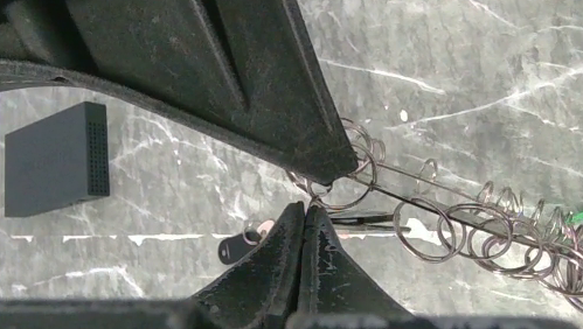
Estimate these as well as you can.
The depth of the point at <388, 287> is 35.2 cm.
From the viewpoint of this photo, the green tag seen at <581, 216> is 28.4 cm away.
The point at <539, 258> has a depth from the camera of 29.2 cm.
The segment joining the point at <388, 287> and the green tag seen at <581, 216> has a length of 13.5 cm.
For the point at <66, 58> versus the point at <306, 8>, closer to the camera is the point at <66, 58>.
